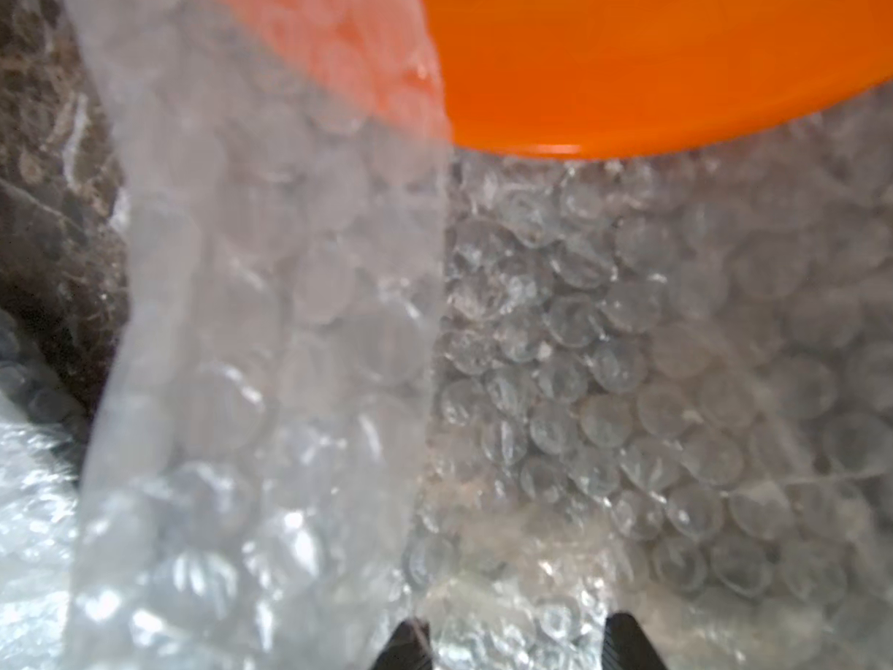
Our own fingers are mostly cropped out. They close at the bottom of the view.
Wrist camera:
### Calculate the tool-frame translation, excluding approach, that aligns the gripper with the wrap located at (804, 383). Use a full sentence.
The move is 4.5 centimetres to the right and 5.0 centimetres up.

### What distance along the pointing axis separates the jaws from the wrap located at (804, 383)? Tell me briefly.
0.6 centimetres from the fingertips.

